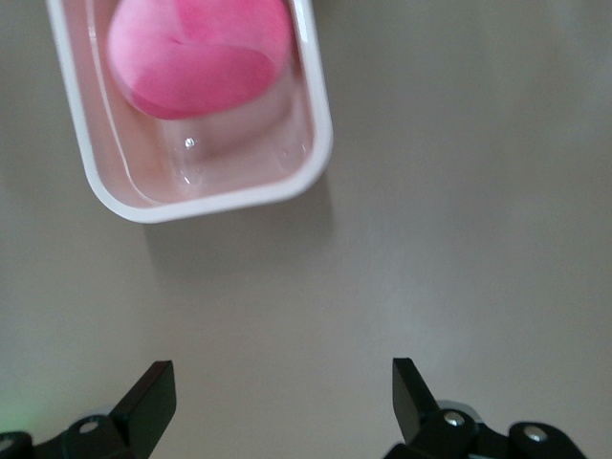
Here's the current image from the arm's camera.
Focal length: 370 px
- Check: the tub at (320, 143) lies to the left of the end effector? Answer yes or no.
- no
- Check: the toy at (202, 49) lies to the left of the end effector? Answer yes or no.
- yes
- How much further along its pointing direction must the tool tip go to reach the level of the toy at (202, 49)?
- approximately 0.204 meters
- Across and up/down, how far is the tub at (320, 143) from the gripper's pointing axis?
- right: 0.024 meters, up: 0.117 meters
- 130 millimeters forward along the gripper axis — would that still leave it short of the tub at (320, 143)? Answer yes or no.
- yes
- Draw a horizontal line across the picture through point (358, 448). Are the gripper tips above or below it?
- above
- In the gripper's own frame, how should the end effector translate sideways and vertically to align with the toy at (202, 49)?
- left: 0.086 meters, up: 0.207 meters
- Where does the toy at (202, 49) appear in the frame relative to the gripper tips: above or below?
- above
